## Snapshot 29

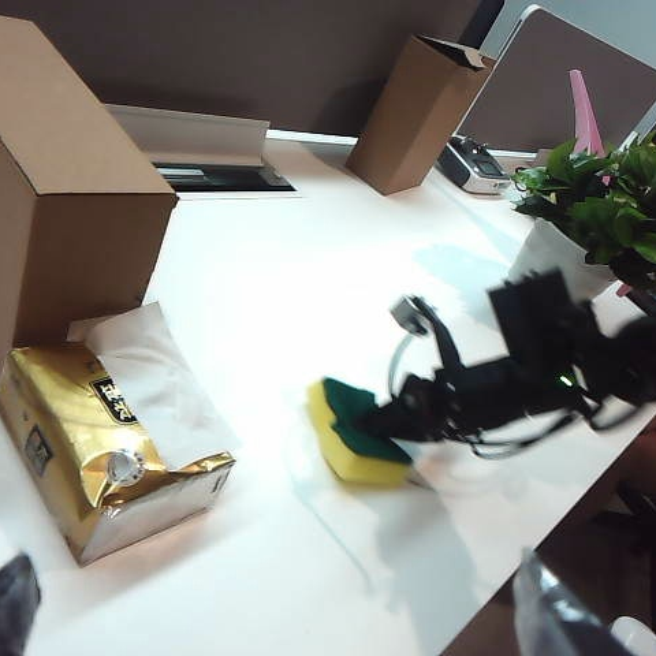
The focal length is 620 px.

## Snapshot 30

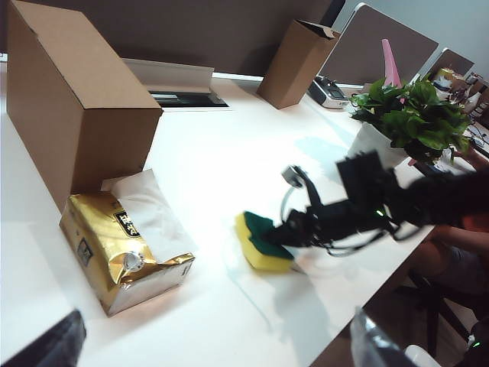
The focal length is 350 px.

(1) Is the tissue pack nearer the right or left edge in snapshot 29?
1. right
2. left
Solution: 2
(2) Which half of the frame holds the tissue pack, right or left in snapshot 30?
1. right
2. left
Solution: 2
